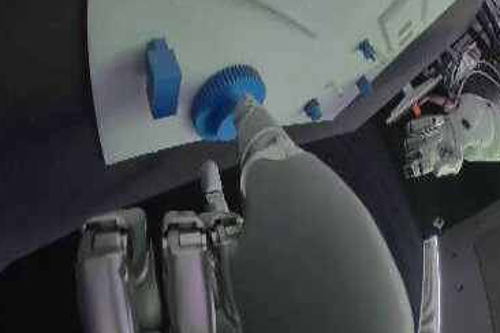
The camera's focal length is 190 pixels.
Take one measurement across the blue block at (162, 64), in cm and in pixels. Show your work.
True span ≈ 3.2 cm
Endpoints: (160, 37), (166, 116)
Span in the image = √((166 − 160)² + (116 − 37)²) = 79 px
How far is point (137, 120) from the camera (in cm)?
10.0
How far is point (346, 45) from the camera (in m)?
0.156
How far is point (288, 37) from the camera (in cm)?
11.6
